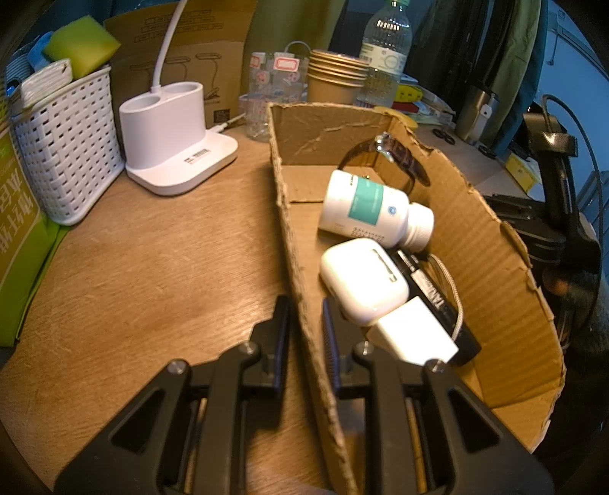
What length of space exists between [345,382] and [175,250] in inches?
5.24

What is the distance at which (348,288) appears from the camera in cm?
12.2

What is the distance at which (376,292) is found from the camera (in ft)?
0.395

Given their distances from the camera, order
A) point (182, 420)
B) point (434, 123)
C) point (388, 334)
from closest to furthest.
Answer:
point (182, 420) < point (388, 334) < point (434, 123)

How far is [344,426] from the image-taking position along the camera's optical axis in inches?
3.68

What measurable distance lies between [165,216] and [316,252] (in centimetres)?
12.0

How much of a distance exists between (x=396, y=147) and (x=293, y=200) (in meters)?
0.090

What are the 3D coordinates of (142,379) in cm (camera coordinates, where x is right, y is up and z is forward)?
(-8.7, -7.2, 8.9)

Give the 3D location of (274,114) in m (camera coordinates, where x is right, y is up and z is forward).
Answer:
(-0.023, 0.109, 0.170)

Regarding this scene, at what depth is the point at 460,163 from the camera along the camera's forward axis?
0.337m

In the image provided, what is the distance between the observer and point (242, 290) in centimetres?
13.6

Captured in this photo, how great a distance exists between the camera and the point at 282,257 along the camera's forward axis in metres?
0.155

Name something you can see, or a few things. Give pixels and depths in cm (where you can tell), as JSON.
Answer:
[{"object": "brown watch", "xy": [400, 156], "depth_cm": 13.9}, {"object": "white basket", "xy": [65, 145]}, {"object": "white charger block", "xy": [415, 335], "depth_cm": 10.4}, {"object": "white pill bottle", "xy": [373, 209], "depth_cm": 13.9}, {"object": "white earbud case", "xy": [362, 282], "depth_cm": 12.3}, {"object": "torn cardboard box", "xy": [495, 267], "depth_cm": 10.8}]

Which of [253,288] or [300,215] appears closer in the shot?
[253,288]

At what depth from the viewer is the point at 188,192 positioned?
0.179m

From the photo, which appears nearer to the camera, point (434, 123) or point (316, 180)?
point (316, 180)

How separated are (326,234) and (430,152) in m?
0.111

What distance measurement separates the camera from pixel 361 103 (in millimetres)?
270
